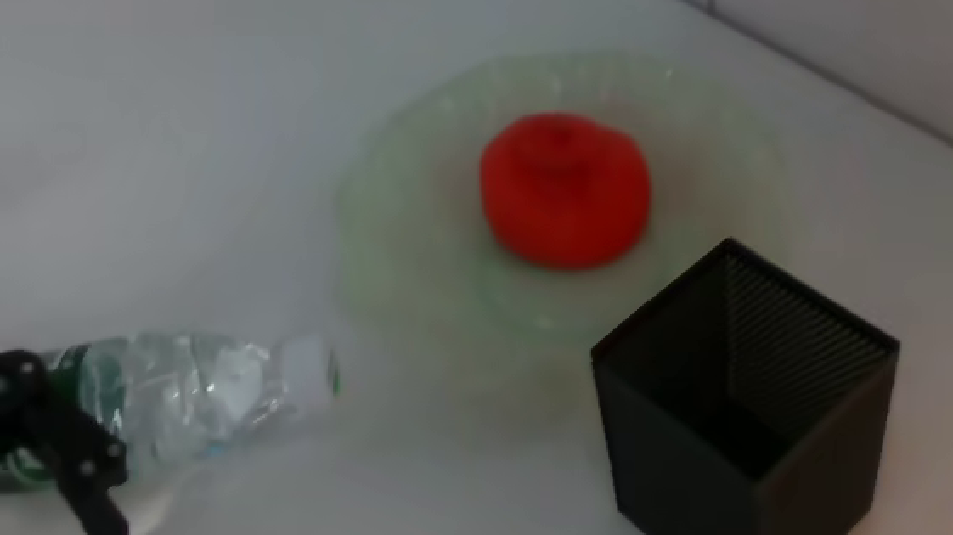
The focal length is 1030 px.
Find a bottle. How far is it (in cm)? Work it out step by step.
Location: (175, 394)
Edges: (182, 334), (209, 452)
Span in pixels = √((209 − 182)² + (452 − 334)²) = 121 px
Actual span ≈ 5.4 cm
Distance from the camera = focal length × actual span ÷ span in pixels = 1030 × 5.4 ÷ 121 = 46.0 cm
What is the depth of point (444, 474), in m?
0.44
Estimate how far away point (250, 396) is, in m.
0.45
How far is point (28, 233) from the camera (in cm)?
58.4
